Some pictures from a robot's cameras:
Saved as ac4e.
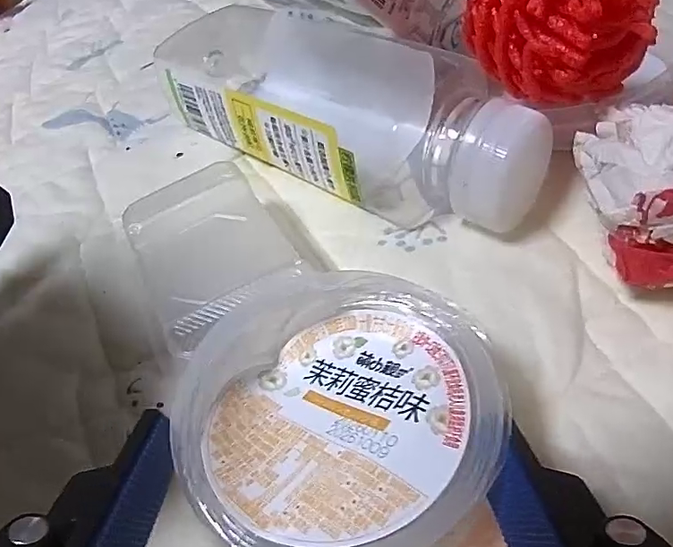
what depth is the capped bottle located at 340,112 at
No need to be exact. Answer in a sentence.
It's roughly 171 millimeters from the lens.
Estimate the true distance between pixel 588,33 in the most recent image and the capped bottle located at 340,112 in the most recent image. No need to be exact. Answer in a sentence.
I'd say 81 millimeters.
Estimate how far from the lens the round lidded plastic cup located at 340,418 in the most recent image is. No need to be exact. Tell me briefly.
109 millimeters.
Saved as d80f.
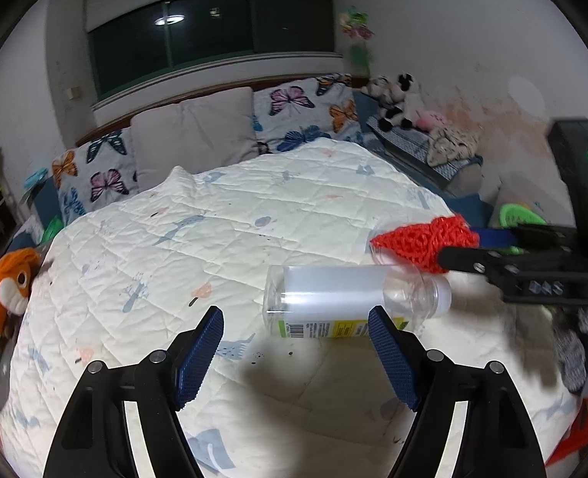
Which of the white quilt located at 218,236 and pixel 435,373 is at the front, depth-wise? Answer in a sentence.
That would be pixel 435,373.
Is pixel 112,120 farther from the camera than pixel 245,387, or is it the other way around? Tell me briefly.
Pixel 112,120, by depth.
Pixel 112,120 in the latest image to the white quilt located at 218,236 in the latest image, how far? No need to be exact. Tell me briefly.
roughly 1822 millimeters
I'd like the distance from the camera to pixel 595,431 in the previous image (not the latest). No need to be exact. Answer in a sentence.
The depth is 124 millimeters.
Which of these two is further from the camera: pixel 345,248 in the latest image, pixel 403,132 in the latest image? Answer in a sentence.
That would be pixel 403,132 in the latest image.
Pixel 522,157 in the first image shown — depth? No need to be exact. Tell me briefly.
Around 146 millimeters.
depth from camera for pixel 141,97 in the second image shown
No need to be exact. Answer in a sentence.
The camera is 1239 millimeters from pixel 141,97 in the second image shown.
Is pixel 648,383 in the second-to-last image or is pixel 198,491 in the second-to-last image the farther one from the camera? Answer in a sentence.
My answer is pixel 648,383 in the second-to-last image.
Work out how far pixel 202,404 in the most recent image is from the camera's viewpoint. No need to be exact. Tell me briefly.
About 147 millimeters from the camera.
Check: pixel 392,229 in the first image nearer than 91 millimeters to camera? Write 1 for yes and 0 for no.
0
